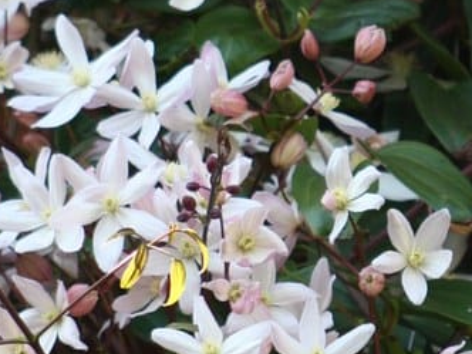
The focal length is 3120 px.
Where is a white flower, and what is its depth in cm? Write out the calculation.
Location: (417, 252)
Endpoints: (408, 302), (434, 212)
Size in the image = √((434 - 408)² + (302 - 212)²) = 94 px
True size ≈ 4.9 cm
Distance from the camera = focal length · true size / size in the image = 3120 · 4.9 / 94 = 162.6 cm
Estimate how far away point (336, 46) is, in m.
1.808
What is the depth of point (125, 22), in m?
1.811
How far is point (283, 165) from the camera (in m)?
1.634
